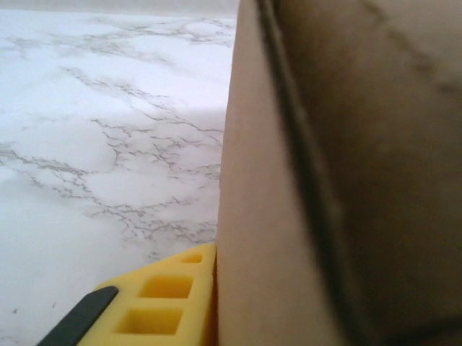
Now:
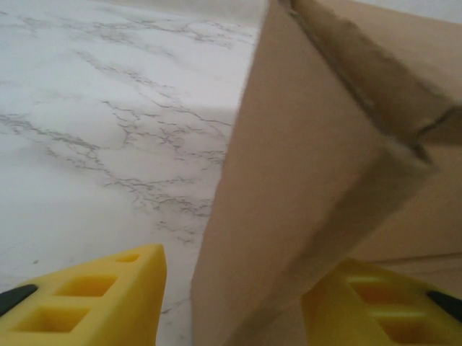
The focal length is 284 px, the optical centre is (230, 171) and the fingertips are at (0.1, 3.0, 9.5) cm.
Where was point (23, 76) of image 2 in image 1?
[10, 101]
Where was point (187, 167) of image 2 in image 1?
[182, 186]
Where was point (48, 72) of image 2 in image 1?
[36, 94]
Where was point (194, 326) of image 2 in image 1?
out of view
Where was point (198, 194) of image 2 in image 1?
[195, 217]
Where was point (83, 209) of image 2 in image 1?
[68, 245]
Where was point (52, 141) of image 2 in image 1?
[37, 170]
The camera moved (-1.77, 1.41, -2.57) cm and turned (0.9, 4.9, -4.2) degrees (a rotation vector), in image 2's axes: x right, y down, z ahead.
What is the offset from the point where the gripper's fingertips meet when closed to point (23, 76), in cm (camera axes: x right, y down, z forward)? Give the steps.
Match in image 1: (10, 101)
Lens distortion: small
With the camera's turn undone = (10, 101) rotated by (-0.9, -4.9, 4.2) degrees = (-24, 83)
Disparity in x = -24 − 23 = -47 px
Pixels from centre = -24 − 230 = -254 px
Depth = (focal length × move right − pixels from centre × move ahead) / disparity = (284 × (-1.77) − (-254) × (-2.57)) / (-47) = (-502.68 − 652.78) / (-47) = -1155.46 / (-47) = 24.6 cm
Right of the camera ≈ -18.2 cm
Down from the camera ≈ -8.4 cm
From the fingertips = (right, down, depth) − fingertips = (-18.2, -8.4, 24.6) − (0.1, 3.0, 9.5) = (-18.3, -11.4, 15.1) cm
Is that point where the fingertips would close? no
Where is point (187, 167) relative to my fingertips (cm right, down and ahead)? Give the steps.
Match in image 1: (182, 186)
Lens distortion: small
With the camera's turn undone = (182, 186) rotated by (-0.9, -4.9, 4.2) degrees = (155, 186)
Disparity in x = 155 − 187 = -32 px
Pixels from centre = 155 − 230 = -75 px
Depth = (focal length × move right − pixels from centre × move ahead) / disparity = (284 × (-1.77) − (-75) × (-2.57)) / (-32) = (-502.68 − 192.75) / (-32) = -695.43 / (-32) = 21.7 cm
Right of the camera = (x − centre x) × depth / focal length = (187 − 230) × 21.7 / 284 = -3.3 cm
Down from the camera = (y − centre y) × depth / focal length = (167 − 171) × 21.7 / 284 = -0.3 cm
From the fingertips = (right, down, depth) − fingertips = (-3.3, -0.3, 21.7) − (0.1, 3.0, 9.5) = (-3.4, -3.3, 12.2) cm
Is that point where the fingertips would close? no
